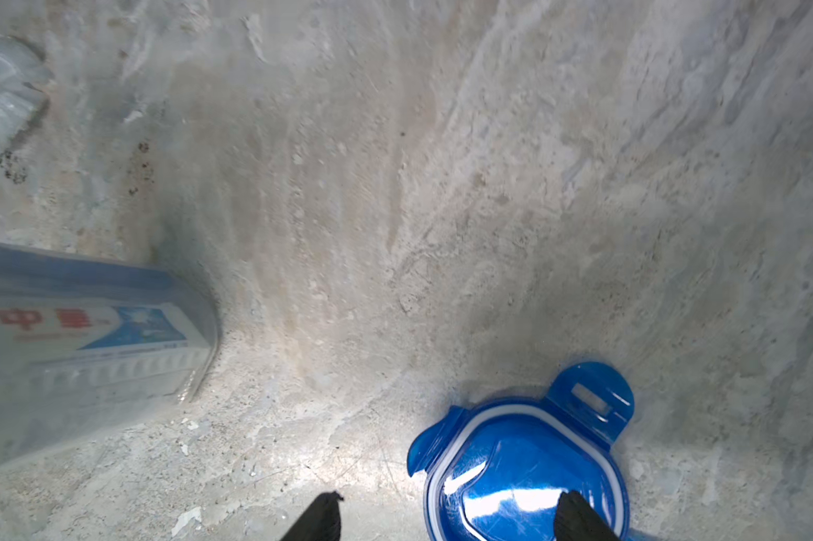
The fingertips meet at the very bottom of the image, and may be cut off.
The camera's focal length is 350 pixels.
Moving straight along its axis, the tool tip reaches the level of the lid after 0.04 meters.
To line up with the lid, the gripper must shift right.
